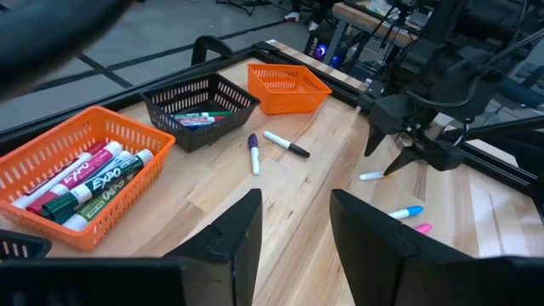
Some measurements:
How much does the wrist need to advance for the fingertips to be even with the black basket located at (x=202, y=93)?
404 mm.
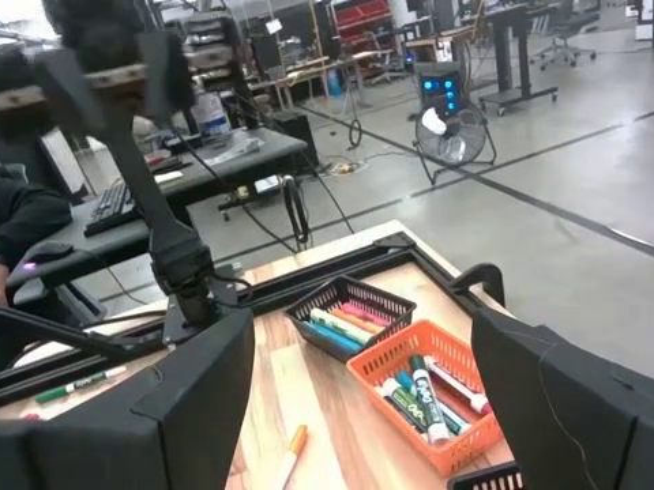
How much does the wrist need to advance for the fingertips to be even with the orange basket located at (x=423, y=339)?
348 mm.
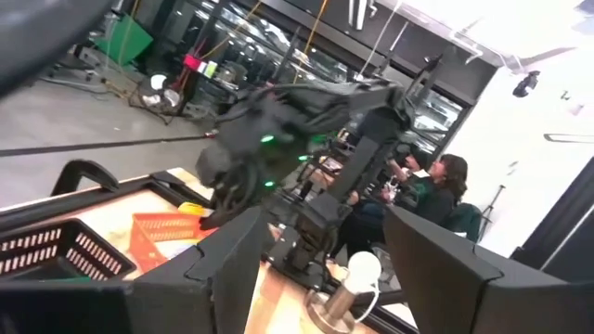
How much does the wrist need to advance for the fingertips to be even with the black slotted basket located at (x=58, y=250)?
220 mm.
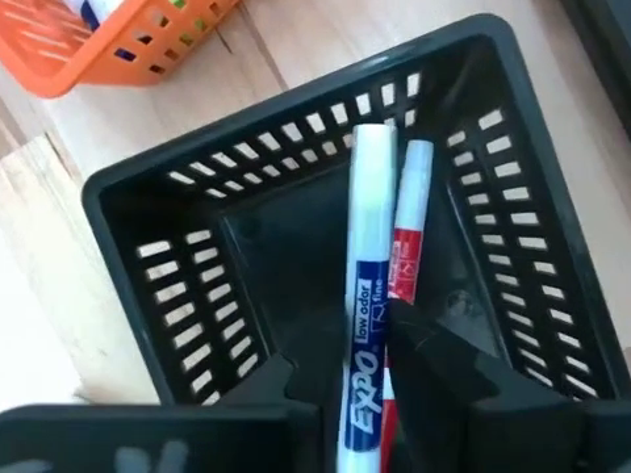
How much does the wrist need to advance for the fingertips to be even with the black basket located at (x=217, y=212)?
51 mm.
